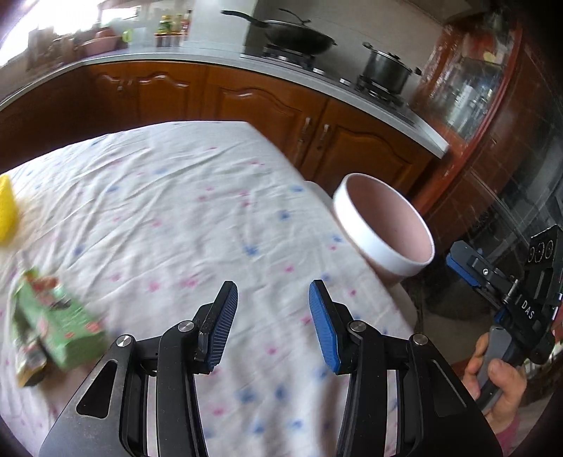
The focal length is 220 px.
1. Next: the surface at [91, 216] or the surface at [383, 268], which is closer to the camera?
The surface at [91, 216]
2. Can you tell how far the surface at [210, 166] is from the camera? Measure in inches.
Approx. 12.1in
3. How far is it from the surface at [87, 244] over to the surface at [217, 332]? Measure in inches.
Approx. 8.2in
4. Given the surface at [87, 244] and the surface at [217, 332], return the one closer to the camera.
The surface at [217, 332]
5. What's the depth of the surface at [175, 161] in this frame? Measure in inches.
Approx. 11.7in
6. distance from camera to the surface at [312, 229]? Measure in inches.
Approx. 10.9in
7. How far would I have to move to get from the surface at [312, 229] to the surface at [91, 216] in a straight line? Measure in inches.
Approx. 11.2in
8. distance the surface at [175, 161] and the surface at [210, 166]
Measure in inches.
Approx. 2.2in
